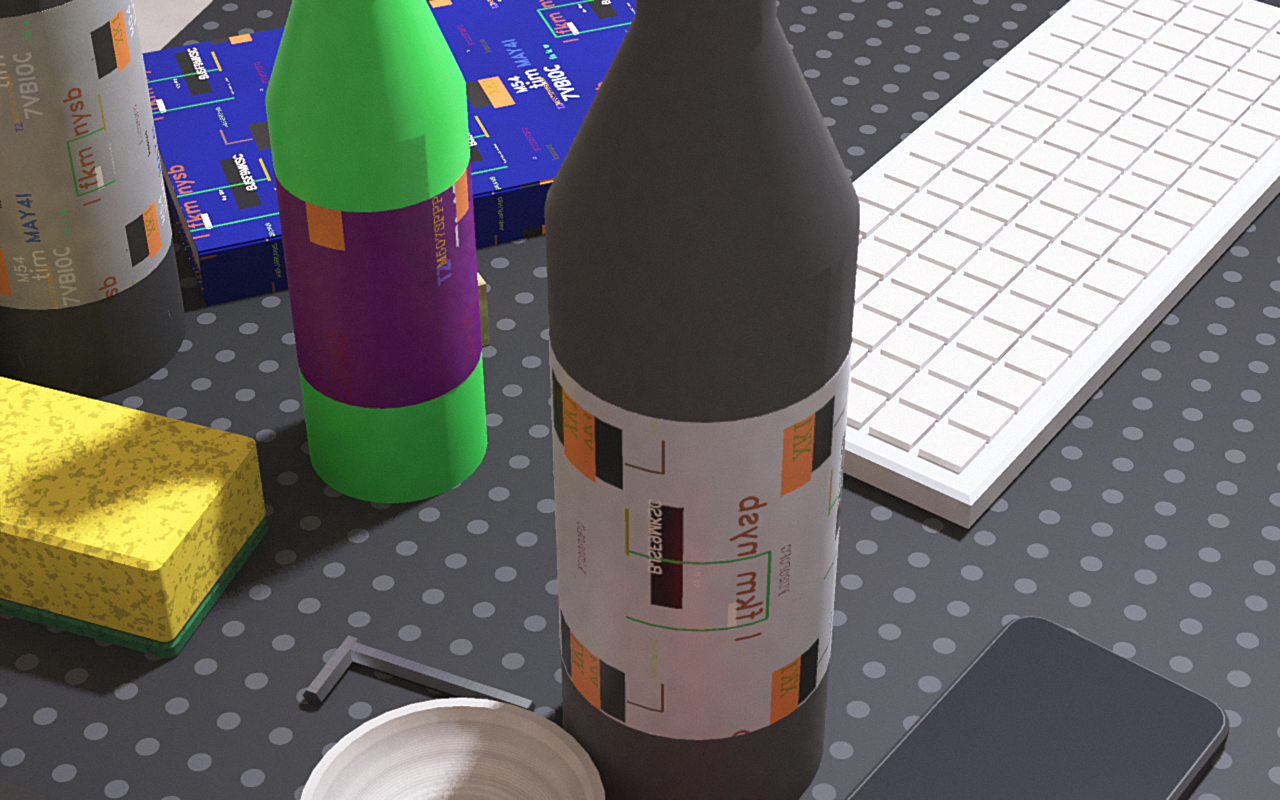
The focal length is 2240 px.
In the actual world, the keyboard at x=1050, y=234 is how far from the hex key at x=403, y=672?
I get 30.6 centimeters.

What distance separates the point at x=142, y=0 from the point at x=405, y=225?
Roughly 182.6 centimeters in a straight line.

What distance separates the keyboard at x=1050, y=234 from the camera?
Depth: 82.5 centimeters.

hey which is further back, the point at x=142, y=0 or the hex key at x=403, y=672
The point at x=142, y=0, I'd say.

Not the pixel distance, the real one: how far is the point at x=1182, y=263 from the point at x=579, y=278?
36.2 centimeters or so.

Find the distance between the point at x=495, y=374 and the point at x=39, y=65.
Just about 19.0 centimeters.

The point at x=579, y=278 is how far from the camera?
Estimated at 52.2 centimeters.

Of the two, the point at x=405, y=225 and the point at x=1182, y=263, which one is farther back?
Farther: the point at x=1182, y=263

